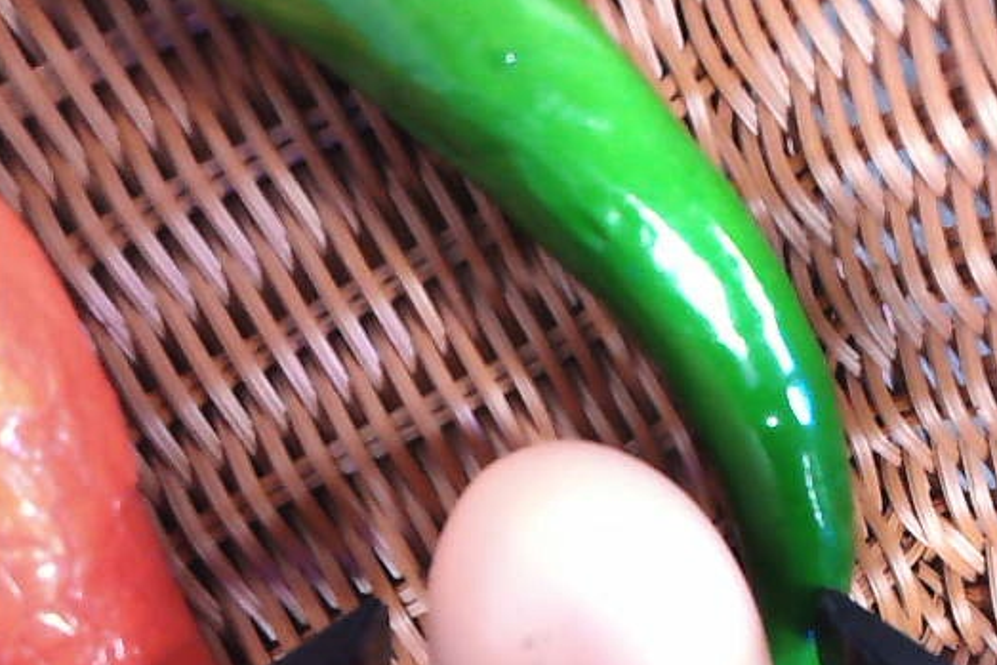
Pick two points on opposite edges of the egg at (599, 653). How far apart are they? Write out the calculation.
Real span ≈ 4.4 cm
Edge pixels: (429, 653), (769, 653)
Span in pixels = 769 - 429 = 340 px
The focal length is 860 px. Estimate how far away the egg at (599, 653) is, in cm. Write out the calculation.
Depth = focal length * real span / span in pixels = 860 * 4.4 / 340 = 11.1 cm
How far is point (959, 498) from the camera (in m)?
0.146
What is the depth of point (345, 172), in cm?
12.8
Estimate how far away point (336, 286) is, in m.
0.128
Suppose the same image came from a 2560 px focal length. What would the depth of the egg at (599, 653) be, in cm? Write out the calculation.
Depth = focal length * real span / span in pixels = 2560 * 4.4 / 340 = 33.1 cm
